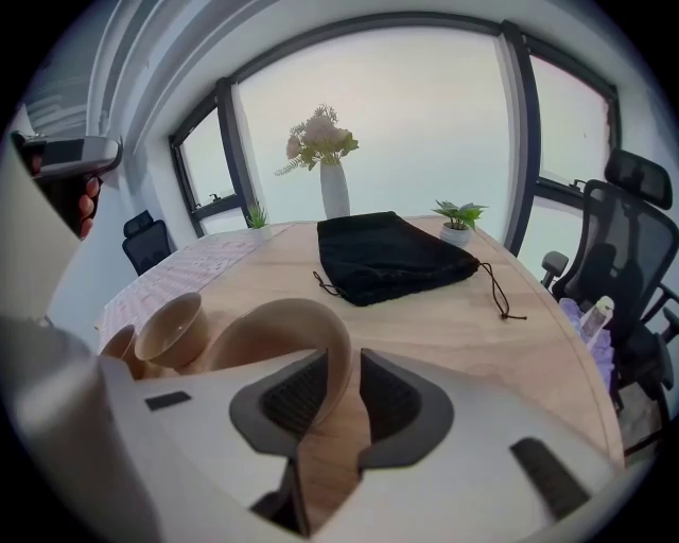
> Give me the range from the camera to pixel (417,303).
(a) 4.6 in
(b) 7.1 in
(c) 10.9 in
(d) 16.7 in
b
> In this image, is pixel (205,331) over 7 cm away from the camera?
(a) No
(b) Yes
b
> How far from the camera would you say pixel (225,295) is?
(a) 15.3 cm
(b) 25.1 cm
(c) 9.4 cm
b
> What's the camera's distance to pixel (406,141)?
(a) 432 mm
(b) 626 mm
b
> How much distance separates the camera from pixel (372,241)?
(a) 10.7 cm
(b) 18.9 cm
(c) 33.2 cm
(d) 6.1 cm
c
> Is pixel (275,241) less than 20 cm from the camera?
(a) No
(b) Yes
a
